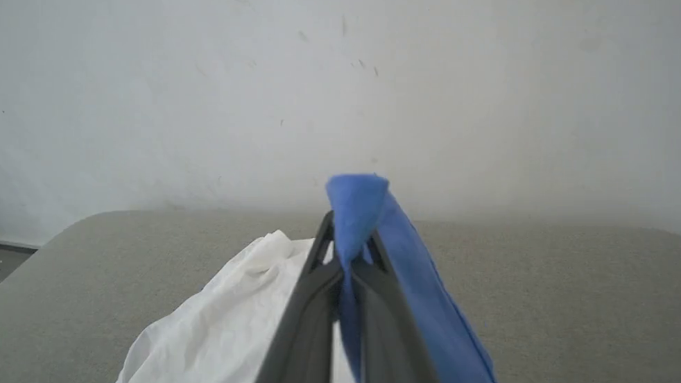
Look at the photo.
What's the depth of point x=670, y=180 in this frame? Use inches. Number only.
17
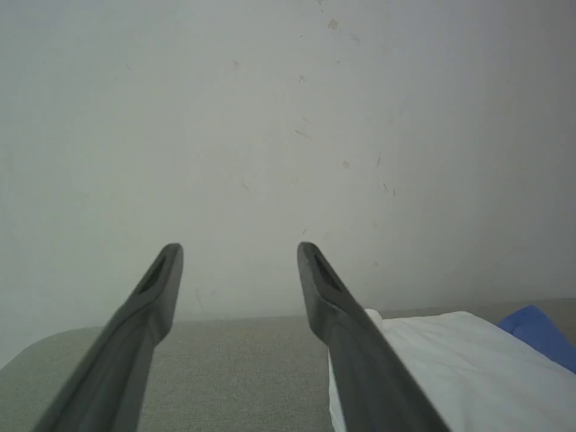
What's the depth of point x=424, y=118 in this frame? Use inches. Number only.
22
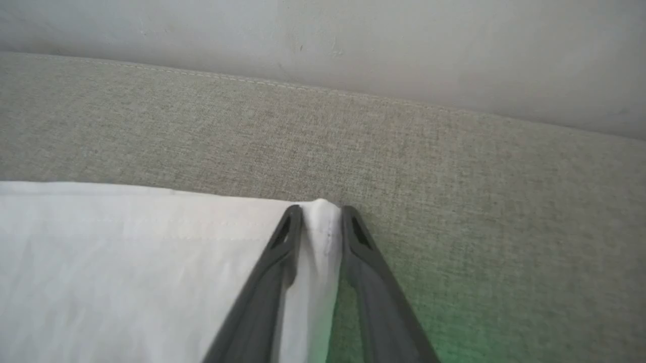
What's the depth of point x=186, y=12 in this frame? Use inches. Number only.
7
